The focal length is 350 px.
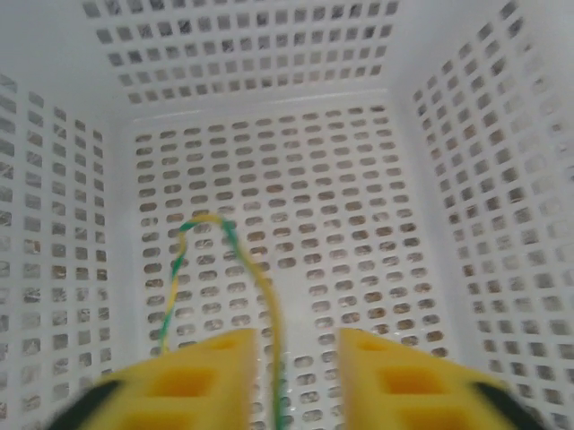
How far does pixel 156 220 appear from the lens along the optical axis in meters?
0.215

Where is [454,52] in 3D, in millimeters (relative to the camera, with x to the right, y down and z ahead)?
(90, -91, 194)

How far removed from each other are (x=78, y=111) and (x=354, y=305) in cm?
19.1

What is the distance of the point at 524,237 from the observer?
0.547 ft

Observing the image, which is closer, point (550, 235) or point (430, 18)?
point (550, 235)

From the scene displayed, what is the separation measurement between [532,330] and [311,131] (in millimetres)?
165

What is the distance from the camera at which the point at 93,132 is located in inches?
7.94

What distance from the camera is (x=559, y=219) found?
0.493 feet

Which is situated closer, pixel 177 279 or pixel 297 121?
pixel 177 279

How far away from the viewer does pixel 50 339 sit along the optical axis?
149 millimetres

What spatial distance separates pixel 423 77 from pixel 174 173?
16.8 centimetres

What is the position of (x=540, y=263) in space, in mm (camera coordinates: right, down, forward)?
(115, 22, 160)

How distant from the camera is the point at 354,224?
0.731 feet

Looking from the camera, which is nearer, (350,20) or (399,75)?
(350,20)

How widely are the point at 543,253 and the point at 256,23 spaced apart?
0.185m

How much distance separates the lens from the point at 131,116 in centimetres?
22.6

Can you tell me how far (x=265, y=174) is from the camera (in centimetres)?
22.5
